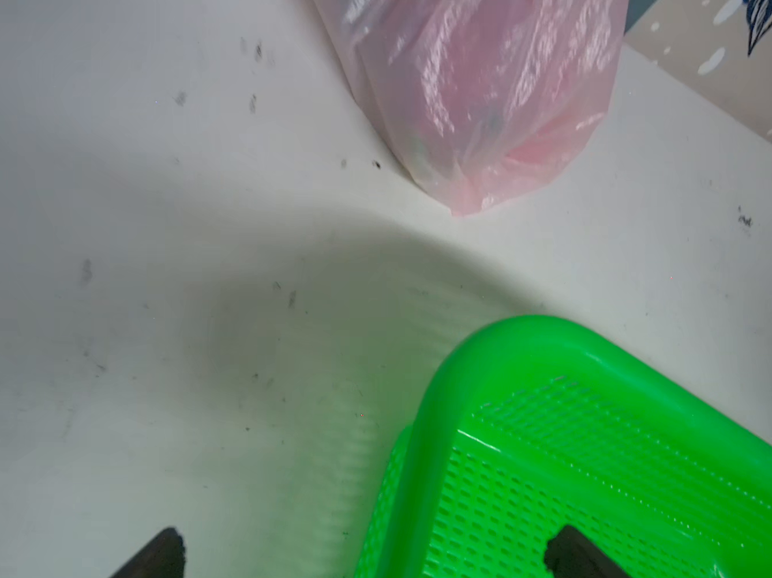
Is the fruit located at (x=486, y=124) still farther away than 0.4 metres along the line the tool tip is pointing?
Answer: no
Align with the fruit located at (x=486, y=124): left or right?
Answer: From what I can see, right.
